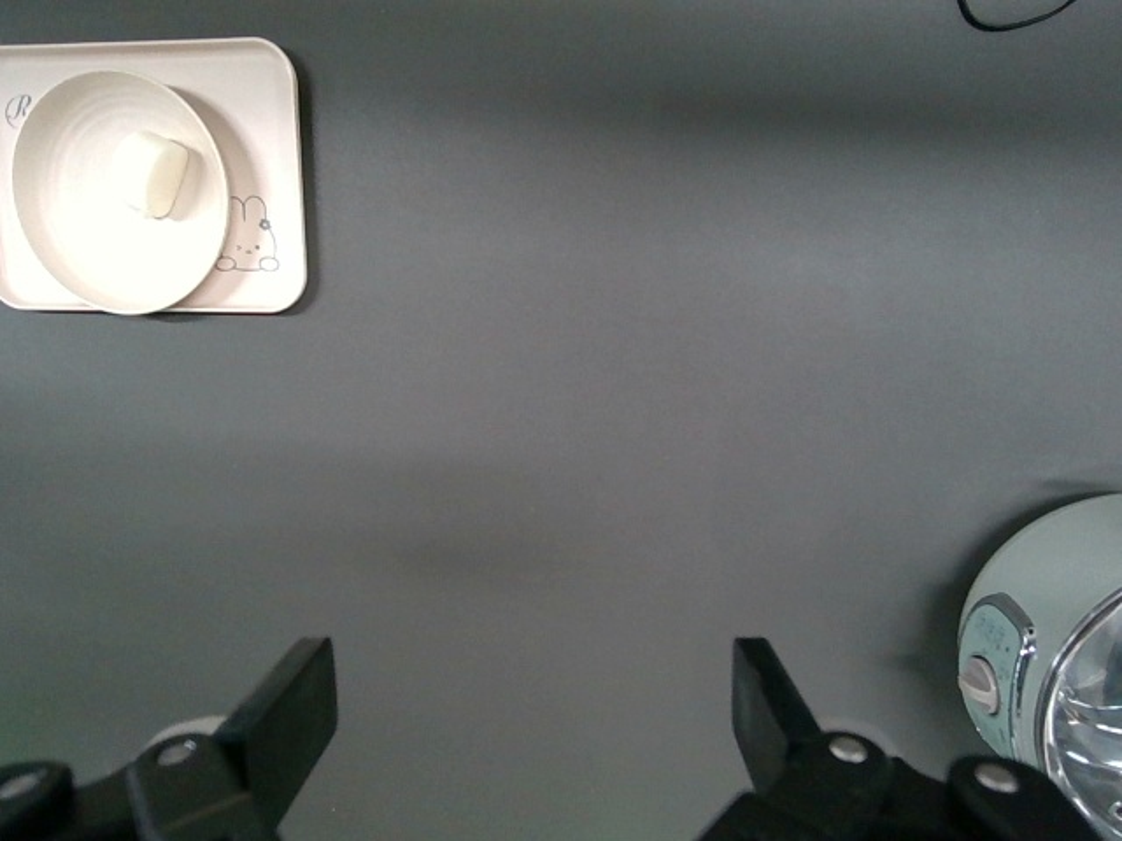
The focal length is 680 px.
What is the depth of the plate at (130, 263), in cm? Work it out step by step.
True size ≈ 19.2 cm
Edges: (45, 265), (197, 114)
Size in pixels = sqrt((197 - 45)^2 + (265 - 114)^2) = 214 px
Distance = focal length * true size / size in pixels = 680 * 19.2 / 214 = 61.0 cm
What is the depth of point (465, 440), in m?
0.592
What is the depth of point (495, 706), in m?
0.635
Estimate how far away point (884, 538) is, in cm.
56.3
